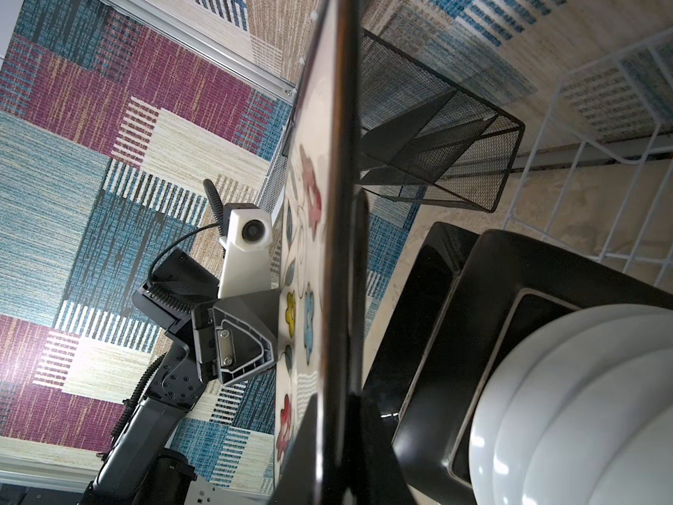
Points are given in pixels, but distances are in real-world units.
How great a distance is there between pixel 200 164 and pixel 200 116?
103mm

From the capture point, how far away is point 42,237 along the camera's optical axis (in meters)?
0.635

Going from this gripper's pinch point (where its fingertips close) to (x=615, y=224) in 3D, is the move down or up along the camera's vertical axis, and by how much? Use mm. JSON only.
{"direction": "up", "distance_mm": 78}

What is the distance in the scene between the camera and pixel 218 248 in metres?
0.726

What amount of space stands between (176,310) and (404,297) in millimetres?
229

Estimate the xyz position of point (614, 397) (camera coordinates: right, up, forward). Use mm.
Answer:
(142, -69, 143)

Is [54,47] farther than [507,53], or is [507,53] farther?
[54,47]

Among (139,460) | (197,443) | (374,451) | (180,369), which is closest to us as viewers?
(374,451)

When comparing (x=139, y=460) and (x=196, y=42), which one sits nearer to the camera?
(x=139, y=460)

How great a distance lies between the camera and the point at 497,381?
192 mm

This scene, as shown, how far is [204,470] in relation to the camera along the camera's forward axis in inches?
32.23

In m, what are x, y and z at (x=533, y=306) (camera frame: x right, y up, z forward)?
(0.136, -0.035, 0.195)

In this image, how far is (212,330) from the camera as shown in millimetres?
251

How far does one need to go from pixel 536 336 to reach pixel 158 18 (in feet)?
2.736

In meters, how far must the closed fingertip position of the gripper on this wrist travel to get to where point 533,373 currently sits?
0.151

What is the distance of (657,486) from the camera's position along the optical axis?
12.0cm

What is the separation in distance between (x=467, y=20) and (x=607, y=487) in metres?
0.390

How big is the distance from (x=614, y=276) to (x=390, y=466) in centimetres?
23.0

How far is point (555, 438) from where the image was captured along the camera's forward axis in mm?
153

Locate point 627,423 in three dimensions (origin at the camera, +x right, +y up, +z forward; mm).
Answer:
(139, -76, 133)

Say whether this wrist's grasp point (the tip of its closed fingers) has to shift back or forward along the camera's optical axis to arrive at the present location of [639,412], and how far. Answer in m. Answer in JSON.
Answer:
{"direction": "forward", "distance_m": 0.038}

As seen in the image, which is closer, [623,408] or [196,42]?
[623,408]

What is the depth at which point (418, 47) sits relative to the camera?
0.382 meters

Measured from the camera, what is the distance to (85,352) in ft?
2.277

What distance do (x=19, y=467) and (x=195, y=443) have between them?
384 mm

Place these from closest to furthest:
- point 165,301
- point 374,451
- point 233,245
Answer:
point 374,451 < point 233,245 < point 165,301

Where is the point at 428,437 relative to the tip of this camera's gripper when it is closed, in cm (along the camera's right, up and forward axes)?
(6.9, -8.1, 11.9)
